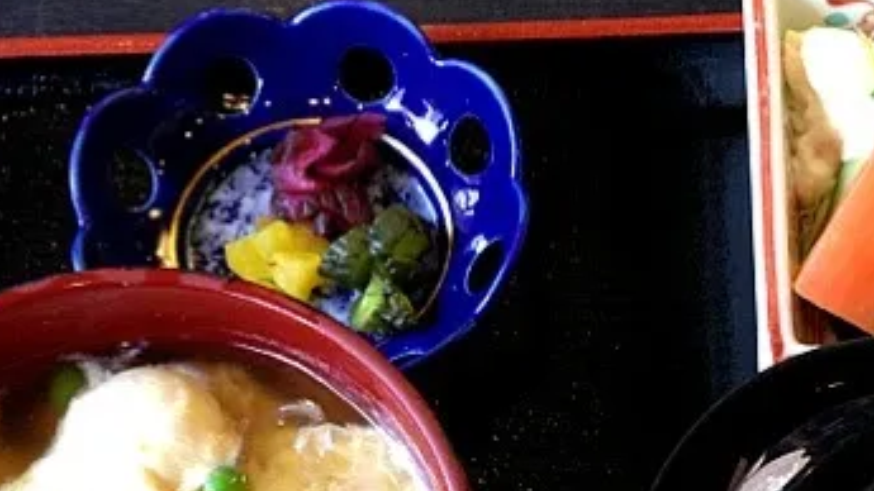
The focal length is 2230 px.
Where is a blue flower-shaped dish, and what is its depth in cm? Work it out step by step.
Pixel: (282, 92)
Opposite edges: (84, 127), (520, 168)
Span in pixels = sqrt((520 - 84)**2 + (168 - 127)**2) = 438 px
Real span ~ 9.8 cm
Depth = focal length * real span / span in pixels = 2230 * 9.8 / 438 = 49.9 cm
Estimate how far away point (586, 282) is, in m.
0.498
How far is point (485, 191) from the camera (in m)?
0.494
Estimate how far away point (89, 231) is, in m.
0.485
